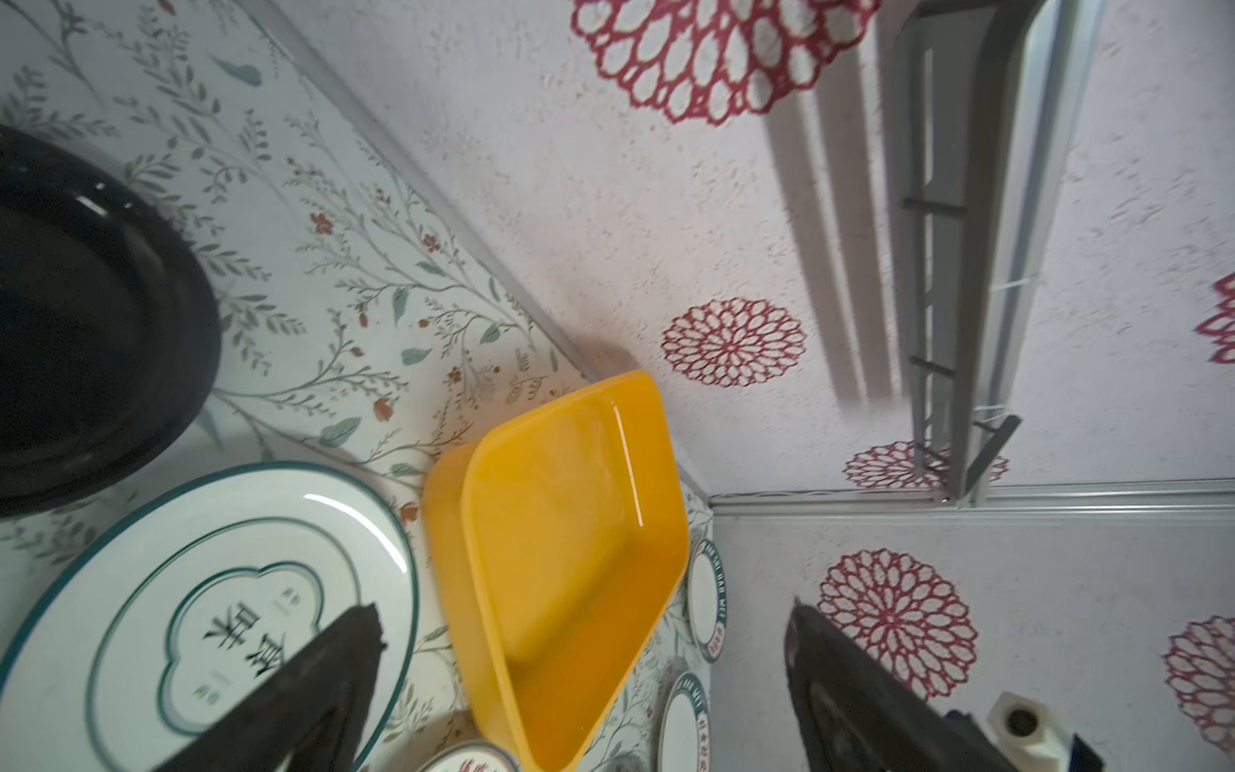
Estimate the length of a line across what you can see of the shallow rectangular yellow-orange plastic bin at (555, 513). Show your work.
Real size ≈ 24.9 cm
Edge pixels: (528, 412), (606, 714)
Size in pixels = √((606 - 528)² + (714 - 412)²) = 312 px
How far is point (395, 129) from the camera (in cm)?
37.8
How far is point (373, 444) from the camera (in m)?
0.31
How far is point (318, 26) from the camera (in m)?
0.32
